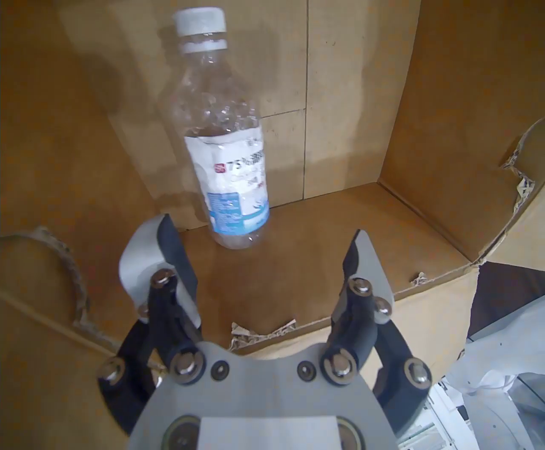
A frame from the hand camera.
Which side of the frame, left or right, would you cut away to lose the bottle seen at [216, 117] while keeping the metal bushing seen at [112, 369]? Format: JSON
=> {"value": "right"}
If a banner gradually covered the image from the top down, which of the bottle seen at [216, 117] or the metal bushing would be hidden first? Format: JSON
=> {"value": "the bottle"}
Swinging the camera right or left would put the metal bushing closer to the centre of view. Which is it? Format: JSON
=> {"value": "left"}
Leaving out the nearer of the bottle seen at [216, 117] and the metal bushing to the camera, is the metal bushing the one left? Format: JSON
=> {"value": "no"}
